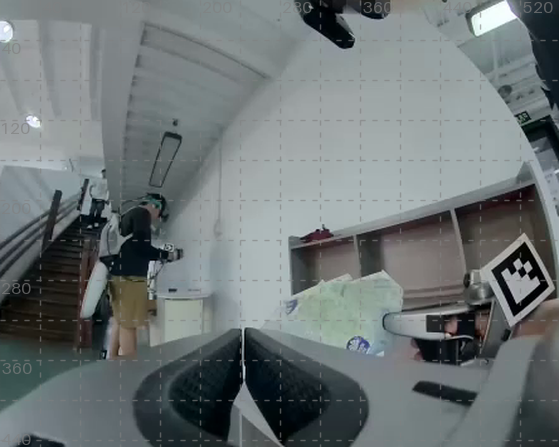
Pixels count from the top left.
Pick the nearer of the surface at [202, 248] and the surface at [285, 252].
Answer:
Should be the surface at [285, 252].
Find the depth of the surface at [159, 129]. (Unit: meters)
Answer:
Looks like 1.92 m.
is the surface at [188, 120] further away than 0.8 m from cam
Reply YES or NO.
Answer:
YES
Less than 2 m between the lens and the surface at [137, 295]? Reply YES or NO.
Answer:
YES
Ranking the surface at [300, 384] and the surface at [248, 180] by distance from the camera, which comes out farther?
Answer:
Farther: the surface at [248, 180]
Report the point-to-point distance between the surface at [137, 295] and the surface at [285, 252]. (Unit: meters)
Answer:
roughly 1.11 m
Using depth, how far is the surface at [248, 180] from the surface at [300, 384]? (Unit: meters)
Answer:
They're about 1.55 m apart.
